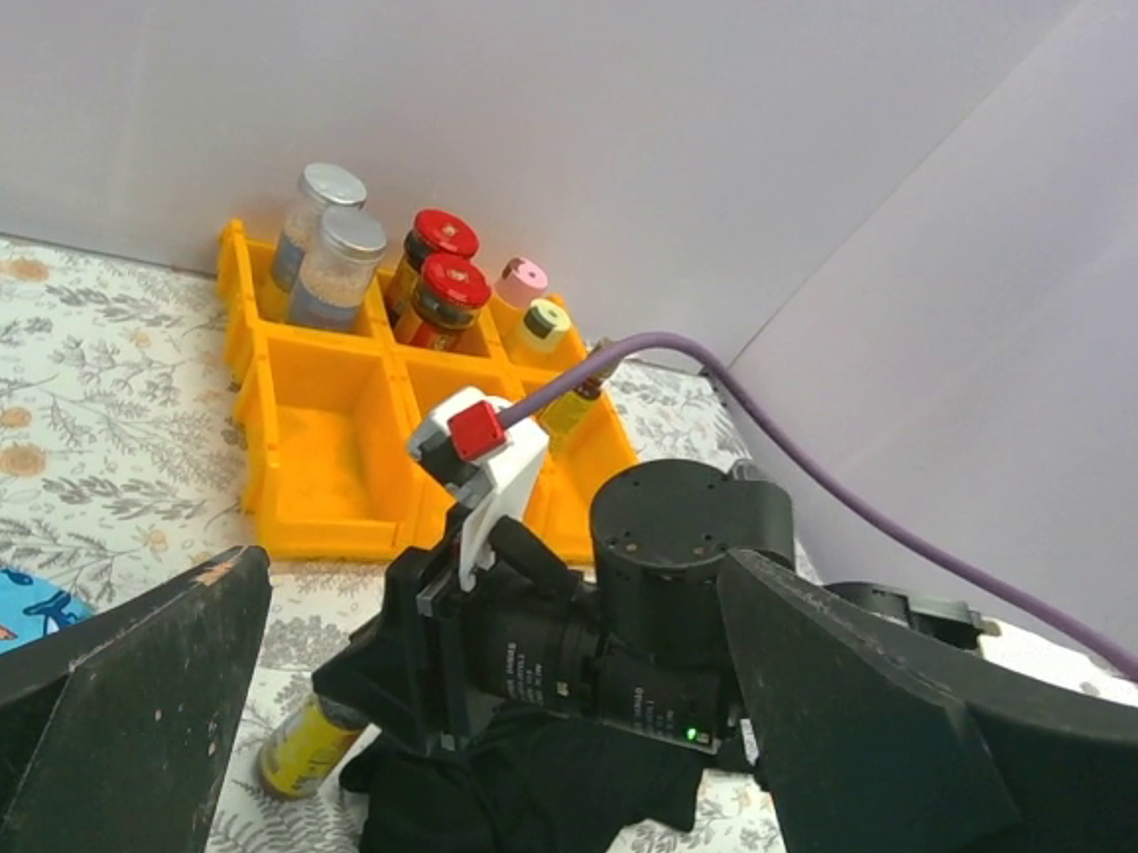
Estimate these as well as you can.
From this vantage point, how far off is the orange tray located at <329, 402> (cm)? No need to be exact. 69 cm
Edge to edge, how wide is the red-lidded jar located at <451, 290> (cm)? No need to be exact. 6 cm
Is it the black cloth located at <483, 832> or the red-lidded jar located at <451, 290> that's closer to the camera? The black cloth
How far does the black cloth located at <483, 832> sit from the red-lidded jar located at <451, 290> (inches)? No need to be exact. 17 in
